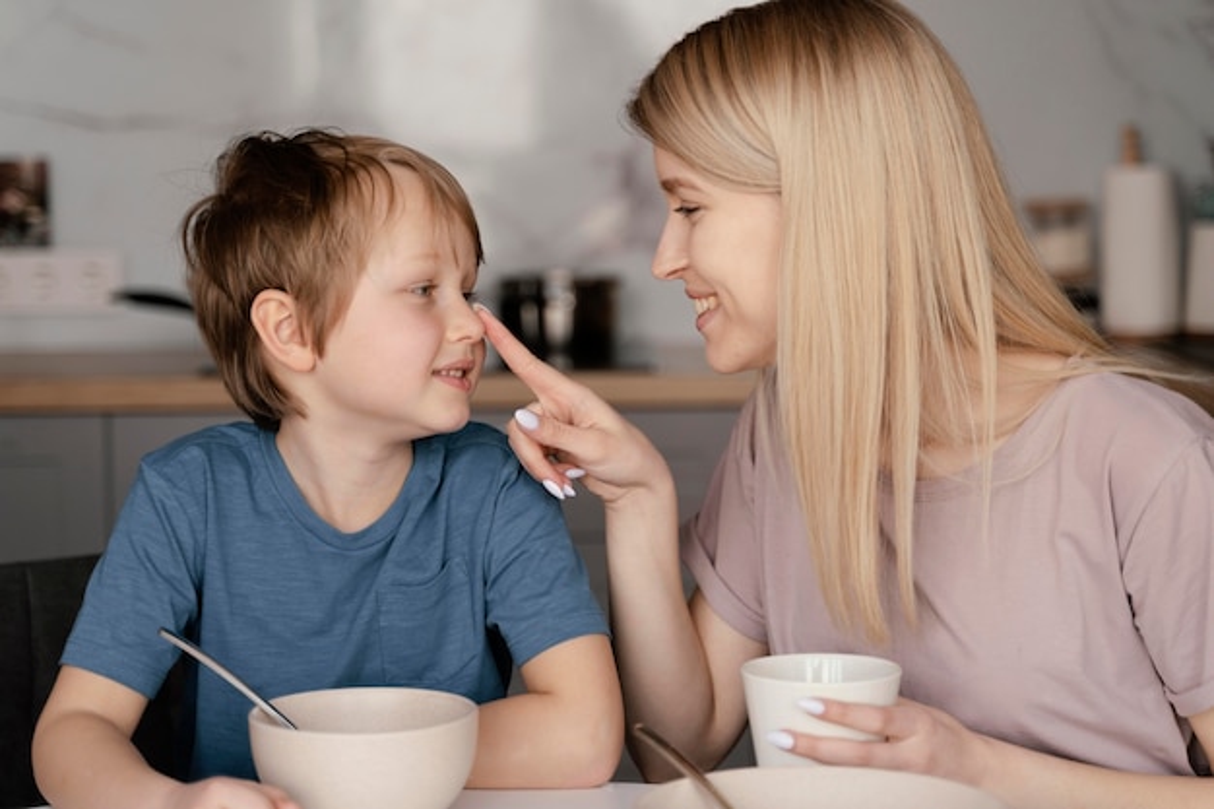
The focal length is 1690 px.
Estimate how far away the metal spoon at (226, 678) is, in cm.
100.1
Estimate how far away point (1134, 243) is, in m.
3.068
